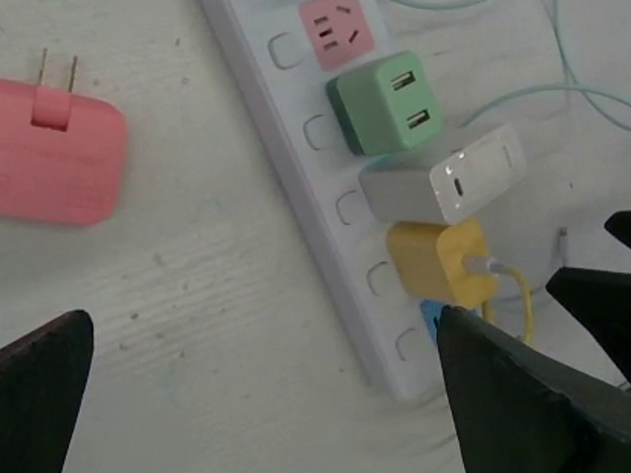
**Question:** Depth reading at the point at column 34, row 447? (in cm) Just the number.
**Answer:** 11.1

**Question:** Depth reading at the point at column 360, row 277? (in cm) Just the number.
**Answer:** 30.8

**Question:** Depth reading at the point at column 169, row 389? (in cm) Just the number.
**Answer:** 29.6

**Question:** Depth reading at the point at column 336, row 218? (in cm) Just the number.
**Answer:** 30.0

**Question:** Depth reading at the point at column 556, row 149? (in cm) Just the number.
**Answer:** 40.9

